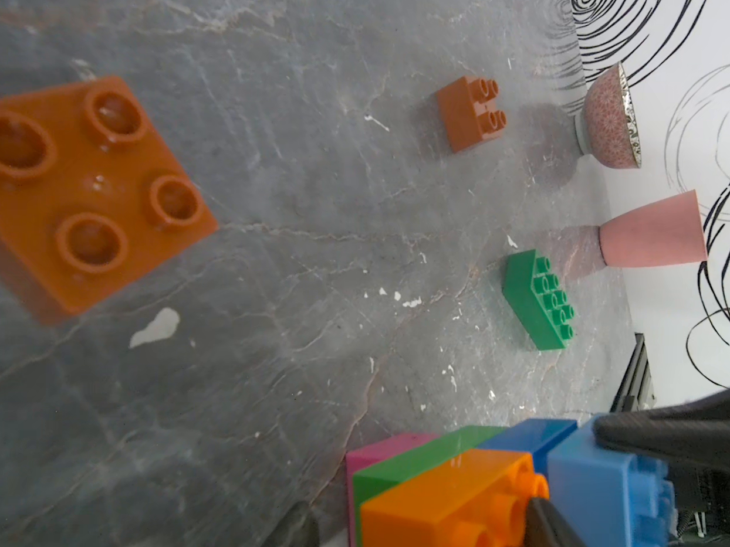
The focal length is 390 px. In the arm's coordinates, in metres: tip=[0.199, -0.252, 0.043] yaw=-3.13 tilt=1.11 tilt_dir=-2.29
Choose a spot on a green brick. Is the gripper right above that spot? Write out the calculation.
Green brick: at (540, 303)
Going straight down, the gripper lands at: (416, 511)
Offset right in the image ≈ 0.153 m
Offset up in the image ≈ 0.079 m
Image right, in the arm's axes = (cos(yaw), sin(yaw)) = (cos(-3.13), sin(-3.13)) = (-1.000, -0.012)
Image up, in the arm's axes = (-sin(yaw), cos(yaw)) = (0.012, -1.000)
Move = offset right · image right + offset up · image up = 0.153 · (-1.000, -0.012) + 0.079 · (0.012, -1.000) = (-0.152, -0.081) m
New position = tip + move = (0.199, -0.252) + (-0.152, -0.081) = (0.047, -0.333) m
Distance to move = √((-0.152)² + (-0.081)²) = 0.172 m
Lined up (within 0.02 m)? 0.172 ≥ 0.02, so no
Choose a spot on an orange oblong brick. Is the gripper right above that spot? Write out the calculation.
Orange oblong brick: at (51, 176)
Going straight down, the gripper lands at: (416, 511)
Offset right in the image ≈ -0.073 m
Offset up in the image ≈ 0.058 m
Image right, in the arm's axes = (cos(yaw), sin(yaw)) = (cos(-3.13), sin(-3.13)) = (-1.000, -0.012)
Image up, in the arm's axes = (-sin(yaw), cos(yaw)) = (0.012, -1.000)
Move = offset right · image right + offset up · image up = -0.073 · (-1.000, -0.012) + 0.058 · (0.012, -1.000) = (0.074, -0.057) m
New position = tip + move = (0.199, -0.252) + (0.074, -0.057) = (0.273, -0.309) m
Distance to move = √(0.074² + (-0.057)²) = 0.093 m
Lined up (within 0.02 m)? 0.093 ≥ 0.02, so no
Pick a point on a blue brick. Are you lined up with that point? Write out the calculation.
Blue brick: at (611, 491)
Going straight down, the gripper lands at: (416, 511)
Offset right in the image ≈ 0.028 m
Offset up in the image ≈ 0.005 m
Image right, in the arm's axes = (cos(yaw), sin(yaw)) = (cos(-3.13), sin(-3.13)) = (-1.000, -0.012)
Image up, in the arm's axes = (-sin(yaw), cos(yaw)) = (0.012, -1.000)
Move = offset right · image right + offset up · image up = 0.028 · (-1.000, -0.012) + 0.005 · (0.012, -1.000) = (-0.028, -0.005) m
New position = tip + move = (0.199, -0.252) + (-0.028, -0.005) = (0.171, -0.257) m
Distance to move = √((-0.028)² + (-0.005)²) = 0.028 m
Lined up (within 0.02 m)? 0.028 ≥ 0.02, so no
